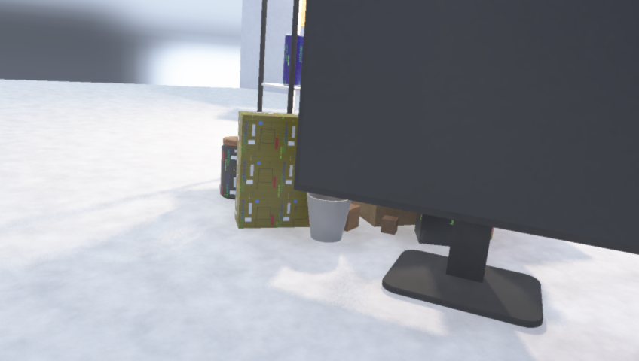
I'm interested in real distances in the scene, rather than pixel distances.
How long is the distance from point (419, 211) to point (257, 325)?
0.302m

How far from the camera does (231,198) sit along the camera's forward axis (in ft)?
3.465

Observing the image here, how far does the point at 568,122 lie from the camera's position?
1.981ft

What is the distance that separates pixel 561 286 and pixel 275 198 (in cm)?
50.8

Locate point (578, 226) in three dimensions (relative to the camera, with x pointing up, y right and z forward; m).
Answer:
(-0.063, 0.349, 0.621)

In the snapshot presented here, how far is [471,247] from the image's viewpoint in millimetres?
694

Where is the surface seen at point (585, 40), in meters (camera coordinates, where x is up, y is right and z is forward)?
(0.177, 0.335, 0.579)

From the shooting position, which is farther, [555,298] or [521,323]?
[555,298]

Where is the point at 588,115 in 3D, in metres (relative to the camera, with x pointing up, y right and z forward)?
(0.084, 0.346, 0.593)

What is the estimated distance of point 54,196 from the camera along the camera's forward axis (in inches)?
38.58

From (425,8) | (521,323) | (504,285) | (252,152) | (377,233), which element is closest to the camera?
(521,323)

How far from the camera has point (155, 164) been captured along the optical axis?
4.436 ft

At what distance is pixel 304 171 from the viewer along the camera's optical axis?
774 mm

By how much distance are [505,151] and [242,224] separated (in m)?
0.484

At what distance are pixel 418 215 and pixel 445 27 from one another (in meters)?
0.387

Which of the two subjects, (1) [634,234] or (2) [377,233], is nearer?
(1) [634,234]

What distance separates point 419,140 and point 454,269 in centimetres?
20.8

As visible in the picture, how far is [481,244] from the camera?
2.255 feet

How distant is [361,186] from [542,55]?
314 mm

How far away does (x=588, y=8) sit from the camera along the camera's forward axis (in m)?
0.572

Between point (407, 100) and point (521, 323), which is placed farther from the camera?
point (407, 100)

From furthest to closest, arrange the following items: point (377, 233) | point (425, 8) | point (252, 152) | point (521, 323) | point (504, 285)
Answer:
1. point (377, 233)
2. point (252, 152)
3. point (504, 285)
4. point (425, 8)
5. point (521, 323)

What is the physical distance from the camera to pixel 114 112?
2.499m
